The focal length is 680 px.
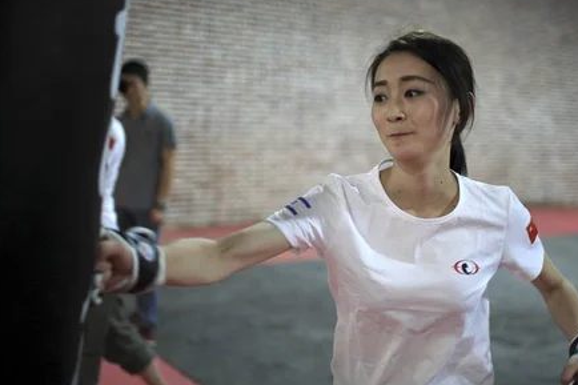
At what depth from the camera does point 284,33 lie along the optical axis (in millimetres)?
7974

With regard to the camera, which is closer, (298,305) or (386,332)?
(386,332)

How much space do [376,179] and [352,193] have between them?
64 millimetres

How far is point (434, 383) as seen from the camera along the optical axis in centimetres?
127

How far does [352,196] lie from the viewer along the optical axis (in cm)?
132

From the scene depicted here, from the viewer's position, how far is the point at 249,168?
7.93 m

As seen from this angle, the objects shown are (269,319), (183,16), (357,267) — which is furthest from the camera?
(183,16)

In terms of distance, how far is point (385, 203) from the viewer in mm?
1302

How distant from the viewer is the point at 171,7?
721 cm

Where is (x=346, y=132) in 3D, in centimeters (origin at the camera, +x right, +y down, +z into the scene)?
(74, -76, 863)

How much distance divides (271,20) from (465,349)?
6.97 m

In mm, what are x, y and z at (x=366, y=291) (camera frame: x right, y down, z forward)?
(144, 182, 1256)

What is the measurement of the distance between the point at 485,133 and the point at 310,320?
646 centimetres

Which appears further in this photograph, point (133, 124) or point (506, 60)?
point (506, 60)

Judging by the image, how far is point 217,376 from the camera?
3.27m

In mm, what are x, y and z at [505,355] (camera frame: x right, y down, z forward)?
(1181, 888, 3675)

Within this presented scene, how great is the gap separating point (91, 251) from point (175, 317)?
3666mm

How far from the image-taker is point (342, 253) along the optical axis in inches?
50.3

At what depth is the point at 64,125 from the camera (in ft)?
1.95

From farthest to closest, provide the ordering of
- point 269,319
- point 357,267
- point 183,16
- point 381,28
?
point 381,28 > point 183,16 > point 269,319 > point 357,267

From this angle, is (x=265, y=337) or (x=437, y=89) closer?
(x=437, y=89)

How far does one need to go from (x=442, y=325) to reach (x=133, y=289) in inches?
24.7

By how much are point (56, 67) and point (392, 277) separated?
0.80 m
